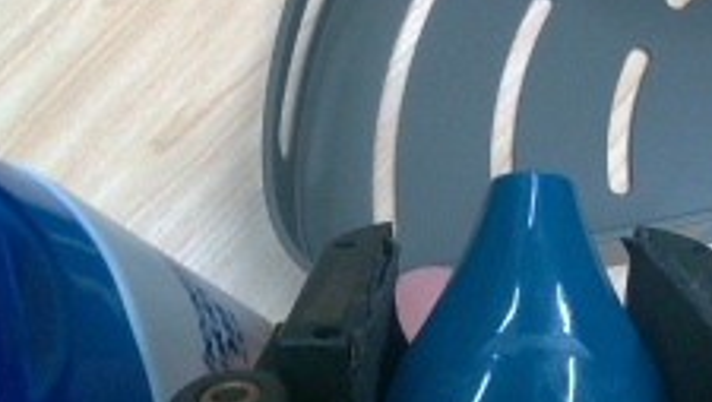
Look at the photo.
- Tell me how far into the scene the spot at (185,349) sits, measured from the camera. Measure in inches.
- I'd estimate 3.9 in.
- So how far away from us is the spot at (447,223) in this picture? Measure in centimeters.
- Depth: 23.0 cm.
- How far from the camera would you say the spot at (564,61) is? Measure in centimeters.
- Looks like 24.4 cm.
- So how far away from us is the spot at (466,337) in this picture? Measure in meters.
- Roughly 0.084 m.
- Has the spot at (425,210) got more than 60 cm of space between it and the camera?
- No.
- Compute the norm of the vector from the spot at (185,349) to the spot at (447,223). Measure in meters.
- It comes to 0.143 m.
